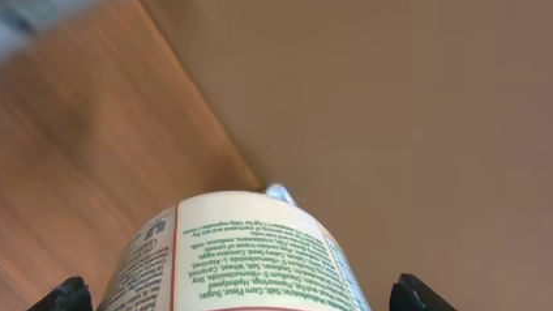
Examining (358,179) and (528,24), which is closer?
(528,24)

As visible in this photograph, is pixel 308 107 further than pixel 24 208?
Yes

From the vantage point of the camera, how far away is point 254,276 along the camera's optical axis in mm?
74

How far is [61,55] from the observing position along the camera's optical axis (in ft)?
1.67

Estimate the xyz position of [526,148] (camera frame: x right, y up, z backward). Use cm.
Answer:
(29.1, 0.8, -51.5)

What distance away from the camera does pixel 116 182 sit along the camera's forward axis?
21.35 inches

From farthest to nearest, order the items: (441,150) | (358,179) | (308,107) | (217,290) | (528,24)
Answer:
(358,179) > (308,107) > (441,150) > (528,24) > (217,290)

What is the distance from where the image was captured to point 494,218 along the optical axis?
23.61 inches

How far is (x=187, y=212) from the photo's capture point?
0.09m

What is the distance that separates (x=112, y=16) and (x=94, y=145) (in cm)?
19.0

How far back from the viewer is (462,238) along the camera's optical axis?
64.9cm

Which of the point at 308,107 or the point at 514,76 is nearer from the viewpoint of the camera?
the point at 514,76

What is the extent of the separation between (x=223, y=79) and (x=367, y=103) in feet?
0.73

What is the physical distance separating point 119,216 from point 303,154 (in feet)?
0.97

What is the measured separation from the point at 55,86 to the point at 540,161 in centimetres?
58.8

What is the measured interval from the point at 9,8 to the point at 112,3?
173 millimetres

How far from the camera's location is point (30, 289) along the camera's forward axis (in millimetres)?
440

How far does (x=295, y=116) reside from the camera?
0.64 m

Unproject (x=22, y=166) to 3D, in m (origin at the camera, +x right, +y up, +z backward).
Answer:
(-0.285, -0.013, -0.453)

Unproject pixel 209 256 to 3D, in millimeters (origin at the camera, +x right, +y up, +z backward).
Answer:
(-13, -19, -79)

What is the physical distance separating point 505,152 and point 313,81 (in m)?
0.25

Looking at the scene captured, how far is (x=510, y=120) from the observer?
500mm

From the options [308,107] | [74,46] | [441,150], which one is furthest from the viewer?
[308,107]
